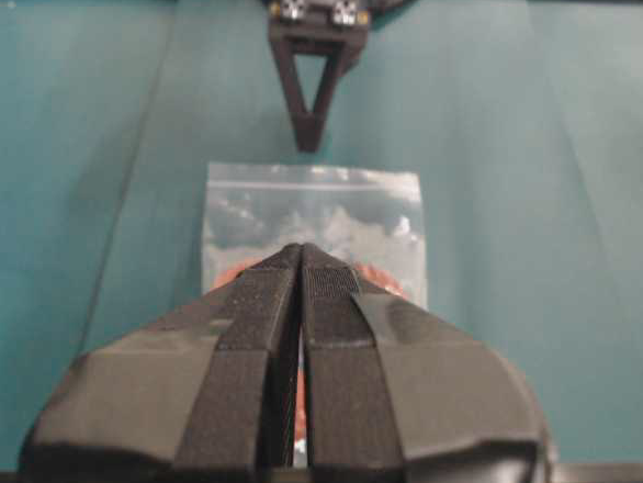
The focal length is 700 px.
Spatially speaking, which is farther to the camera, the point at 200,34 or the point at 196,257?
the point at 200,34

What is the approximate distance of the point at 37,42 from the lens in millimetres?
597

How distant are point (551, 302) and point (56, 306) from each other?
28.9 centimetres

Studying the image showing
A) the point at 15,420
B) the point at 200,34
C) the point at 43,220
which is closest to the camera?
the point at 15,420

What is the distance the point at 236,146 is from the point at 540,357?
0.254 metres

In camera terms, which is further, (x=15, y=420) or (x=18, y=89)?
(x=18, y=89)

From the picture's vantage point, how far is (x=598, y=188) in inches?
18.96

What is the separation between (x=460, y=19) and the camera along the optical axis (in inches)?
24.93

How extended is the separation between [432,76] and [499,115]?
70 mm

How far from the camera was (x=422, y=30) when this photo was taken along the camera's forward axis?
618mm

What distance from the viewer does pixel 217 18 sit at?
0.626 meters

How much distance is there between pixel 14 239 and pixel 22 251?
1.3cm

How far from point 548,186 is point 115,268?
292mm

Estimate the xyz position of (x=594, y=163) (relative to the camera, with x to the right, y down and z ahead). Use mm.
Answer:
(195, -56, 499)

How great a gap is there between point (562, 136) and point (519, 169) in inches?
2.16

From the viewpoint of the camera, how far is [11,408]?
359 millimetres

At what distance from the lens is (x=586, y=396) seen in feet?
1.213

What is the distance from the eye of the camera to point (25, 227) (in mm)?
447

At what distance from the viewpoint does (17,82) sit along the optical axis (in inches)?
21.91

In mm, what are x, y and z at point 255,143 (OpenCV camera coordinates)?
(-48, -71, 506)

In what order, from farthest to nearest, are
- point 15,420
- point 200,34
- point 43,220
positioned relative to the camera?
point 200,34 > point 43,220 > point 15,420

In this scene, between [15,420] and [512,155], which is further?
[512,155]

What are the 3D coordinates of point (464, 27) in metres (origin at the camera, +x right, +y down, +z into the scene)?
(0.128, -0.191, 0.623)
